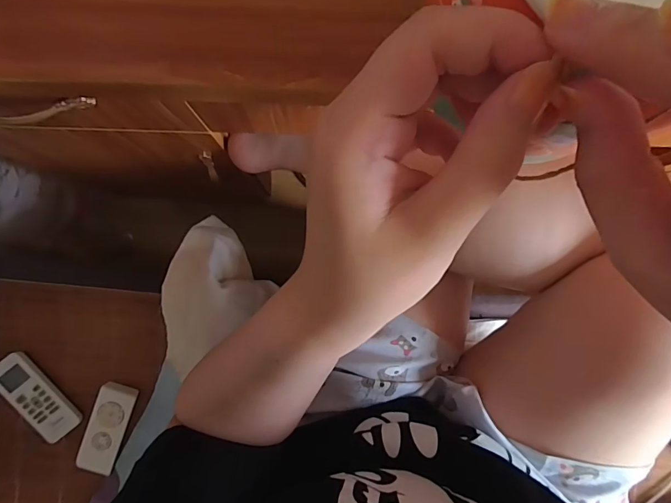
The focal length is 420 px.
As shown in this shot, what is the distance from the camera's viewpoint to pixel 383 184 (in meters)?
0.149

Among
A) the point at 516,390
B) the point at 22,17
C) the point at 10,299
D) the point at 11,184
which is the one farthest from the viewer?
the point at 11,184

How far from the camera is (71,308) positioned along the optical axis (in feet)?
1.816

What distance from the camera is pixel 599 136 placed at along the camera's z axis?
0.413 feet

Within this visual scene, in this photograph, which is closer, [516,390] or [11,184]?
[516,390]

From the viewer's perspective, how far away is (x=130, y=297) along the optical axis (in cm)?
56.7

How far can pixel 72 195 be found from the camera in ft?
2.728

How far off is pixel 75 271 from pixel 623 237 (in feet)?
3.305

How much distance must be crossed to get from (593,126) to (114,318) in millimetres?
594

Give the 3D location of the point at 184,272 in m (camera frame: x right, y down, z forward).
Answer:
(-0.190, 0.031, 0.529)

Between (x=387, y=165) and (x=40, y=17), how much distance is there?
0.243 meters

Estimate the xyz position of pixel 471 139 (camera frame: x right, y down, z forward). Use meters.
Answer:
(0.042, -0.034, 0.139)

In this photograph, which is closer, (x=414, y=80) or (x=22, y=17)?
(x=414, y=80)

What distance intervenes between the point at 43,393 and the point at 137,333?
14.3cm

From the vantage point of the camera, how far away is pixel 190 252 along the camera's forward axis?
53.3 cm

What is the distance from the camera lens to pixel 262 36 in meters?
0.266

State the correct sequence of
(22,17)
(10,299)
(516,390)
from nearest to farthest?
(22,17)
(516,390)
(10,299)

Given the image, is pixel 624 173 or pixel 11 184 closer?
pixel 624 173

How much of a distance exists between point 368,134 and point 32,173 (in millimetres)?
792

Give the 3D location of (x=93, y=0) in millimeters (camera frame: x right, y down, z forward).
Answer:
(-140, -142, 261)

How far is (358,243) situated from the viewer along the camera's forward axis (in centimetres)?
15.4

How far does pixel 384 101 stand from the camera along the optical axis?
13.8cm

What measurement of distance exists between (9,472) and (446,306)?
618 mm
